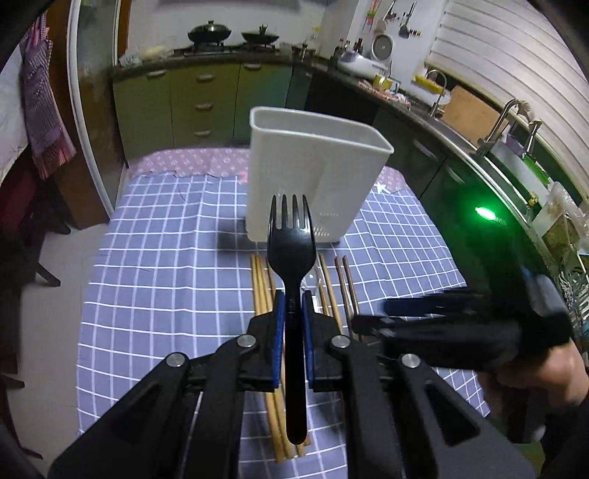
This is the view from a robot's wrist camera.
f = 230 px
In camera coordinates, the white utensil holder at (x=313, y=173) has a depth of 0.215 metres.
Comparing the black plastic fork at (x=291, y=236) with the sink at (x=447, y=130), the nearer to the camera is the black plastic fork.
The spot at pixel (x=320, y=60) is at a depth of 1.505 metres.
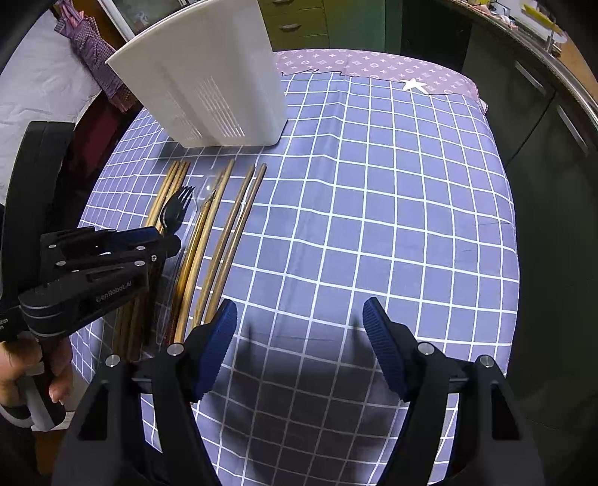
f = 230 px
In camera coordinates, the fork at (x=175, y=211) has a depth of 0.209 metres.
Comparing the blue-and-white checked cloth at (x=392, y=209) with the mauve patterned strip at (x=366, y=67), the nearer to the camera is the blue-and-white checked cloth.
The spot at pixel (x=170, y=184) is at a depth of 0.230 metres.
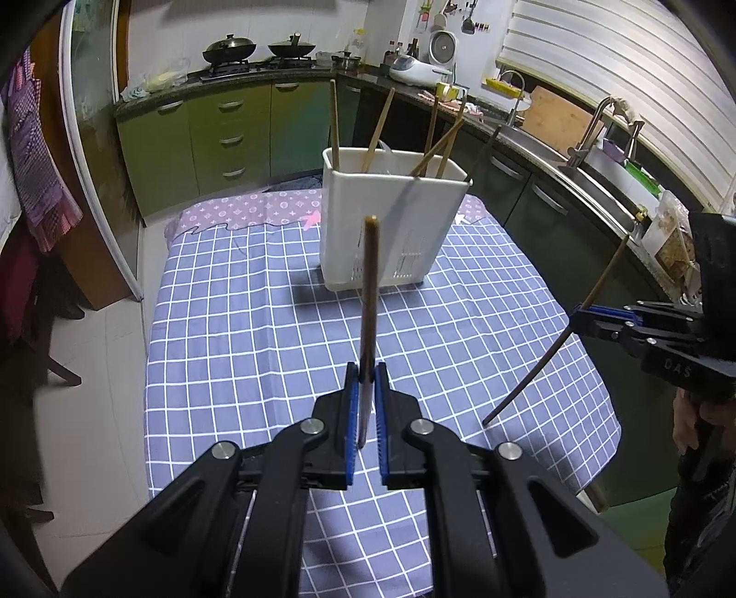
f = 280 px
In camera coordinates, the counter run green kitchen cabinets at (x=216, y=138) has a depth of 1.228 metres.
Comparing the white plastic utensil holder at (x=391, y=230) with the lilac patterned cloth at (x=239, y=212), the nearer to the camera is the white plastic utensil holder.
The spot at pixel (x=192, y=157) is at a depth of 1.224 metres.
